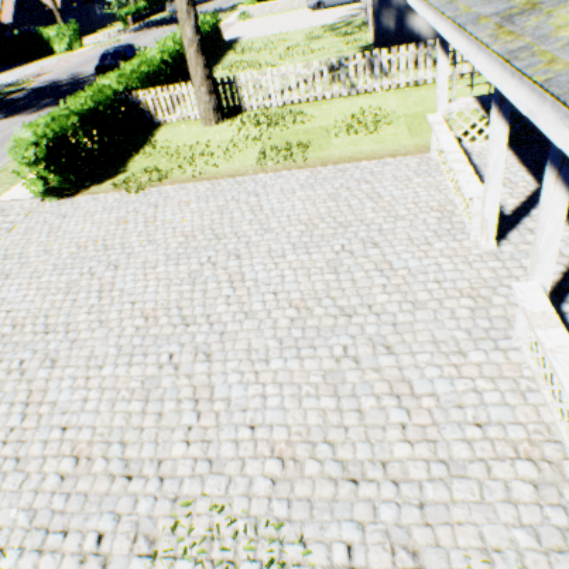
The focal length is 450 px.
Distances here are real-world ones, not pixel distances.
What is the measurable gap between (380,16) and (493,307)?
1742 centimetres

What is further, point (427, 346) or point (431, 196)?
point (431, 196)

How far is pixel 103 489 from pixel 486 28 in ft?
20.4

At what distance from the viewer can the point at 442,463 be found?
15.4 ft

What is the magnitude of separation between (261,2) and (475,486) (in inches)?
1815

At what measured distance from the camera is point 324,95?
51.9ft

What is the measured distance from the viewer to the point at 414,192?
9.22 meters

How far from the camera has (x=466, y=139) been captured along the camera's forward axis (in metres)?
10.3

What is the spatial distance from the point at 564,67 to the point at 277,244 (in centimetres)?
585

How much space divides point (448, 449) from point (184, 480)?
2833 millimetres

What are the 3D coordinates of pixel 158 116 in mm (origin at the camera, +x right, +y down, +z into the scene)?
(-4586, -6116, 16045)

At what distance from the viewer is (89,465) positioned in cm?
532

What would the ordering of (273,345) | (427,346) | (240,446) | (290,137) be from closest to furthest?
(240,446) → (427,346) → (273,345) → (290,137)

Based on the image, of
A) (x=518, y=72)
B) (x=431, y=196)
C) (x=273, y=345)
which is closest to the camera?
(x=518, y=72)

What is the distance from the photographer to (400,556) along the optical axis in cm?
409

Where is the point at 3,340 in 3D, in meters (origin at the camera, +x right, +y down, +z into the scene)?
(-4.76, 0.95, 7.50)

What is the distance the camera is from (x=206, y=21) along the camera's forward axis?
82.8 feet

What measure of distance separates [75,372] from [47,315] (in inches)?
72.6

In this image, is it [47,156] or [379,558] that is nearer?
[379,558]

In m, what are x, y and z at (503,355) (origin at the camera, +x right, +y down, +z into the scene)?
(2.66, 0.85, 5.65)

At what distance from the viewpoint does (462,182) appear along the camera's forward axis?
23.8 ft

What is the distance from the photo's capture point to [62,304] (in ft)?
26.5

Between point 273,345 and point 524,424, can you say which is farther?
point 273,345
